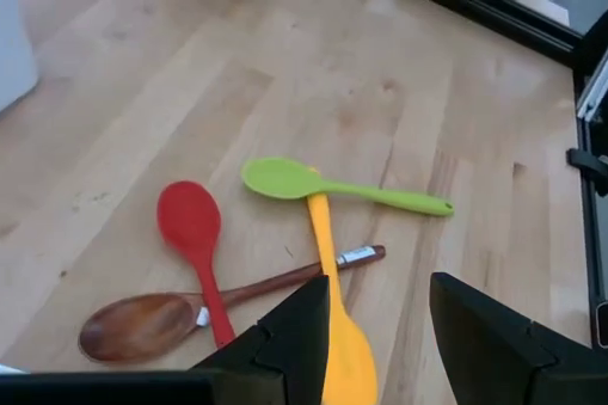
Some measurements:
1. If you widened the canvas to add room next to the handle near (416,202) on the side away from the green spoon near (275,177), which edge would you extend, left or right?
right
2. If the red spoon near (188,209) is tapped gently on its left side as the camera sees it, so it shifts a bit, are the handle and the red spoon near (188,209) closer together or further apart afterwards?
closer together
3. Suppose the handle and the brown wooden spoon near (142,324) were aligned directly in front of the lens, one behind the other. Which would be hidden, the handle or the brown wooden spoon near (142,324)?
the handle
4. If the brown wooden spoon near (142,324) gets picked up only if it is not closer to the camera than the handle, does the brown wooden spoon near (142,324) get picked up?
no
